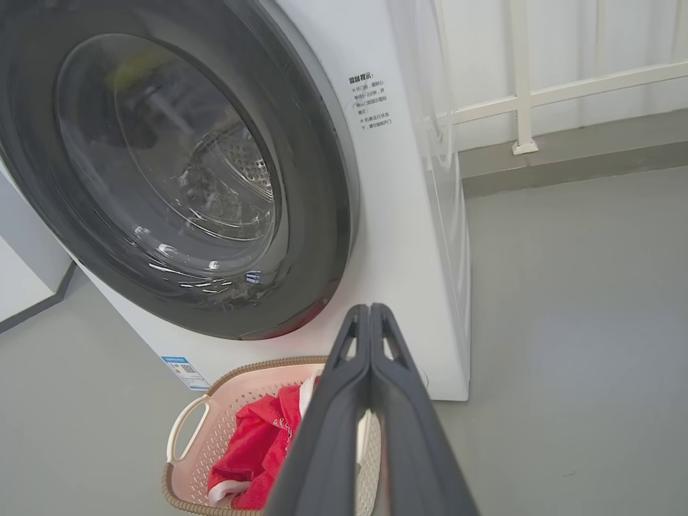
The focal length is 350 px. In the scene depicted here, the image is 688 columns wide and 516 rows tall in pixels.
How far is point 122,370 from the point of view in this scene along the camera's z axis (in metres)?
0.896

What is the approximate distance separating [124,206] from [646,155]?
108.1cm

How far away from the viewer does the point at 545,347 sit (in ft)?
1.771

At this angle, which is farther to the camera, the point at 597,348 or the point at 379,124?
the point at 597,348

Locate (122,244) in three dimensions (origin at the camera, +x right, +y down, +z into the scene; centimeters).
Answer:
(-29.9, -1.9, 48.7)

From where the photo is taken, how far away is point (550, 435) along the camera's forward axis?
43.2 cm

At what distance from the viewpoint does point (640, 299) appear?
0.553 metres

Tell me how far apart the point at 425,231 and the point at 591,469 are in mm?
342

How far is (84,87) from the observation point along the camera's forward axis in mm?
384

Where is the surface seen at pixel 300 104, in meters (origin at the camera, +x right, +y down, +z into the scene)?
(-0.033, -0.121, 0.279)

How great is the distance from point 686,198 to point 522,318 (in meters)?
0.523

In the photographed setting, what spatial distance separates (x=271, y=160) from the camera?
1.080 ft

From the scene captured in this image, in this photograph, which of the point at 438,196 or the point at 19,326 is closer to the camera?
the point at 438,196

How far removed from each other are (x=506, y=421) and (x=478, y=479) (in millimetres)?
88

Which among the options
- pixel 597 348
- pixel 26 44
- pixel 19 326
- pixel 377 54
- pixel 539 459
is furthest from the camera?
pixel 19 326

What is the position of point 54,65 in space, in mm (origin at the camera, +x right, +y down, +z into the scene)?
(-291, -193, 352)

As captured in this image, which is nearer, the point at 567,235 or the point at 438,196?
the point at 438,196

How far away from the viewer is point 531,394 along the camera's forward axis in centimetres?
48.4

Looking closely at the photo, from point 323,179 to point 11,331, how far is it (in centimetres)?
156.2

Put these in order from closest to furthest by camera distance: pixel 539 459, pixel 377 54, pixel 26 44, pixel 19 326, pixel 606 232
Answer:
pixel 377 54 → pixel 26 44 → pixel 539 459 → pixel 606 232 → pixel 19 326

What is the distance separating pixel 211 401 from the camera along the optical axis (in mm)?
539

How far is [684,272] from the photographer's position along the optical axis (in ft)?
1.856

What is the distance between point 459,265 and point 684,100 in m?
0.868
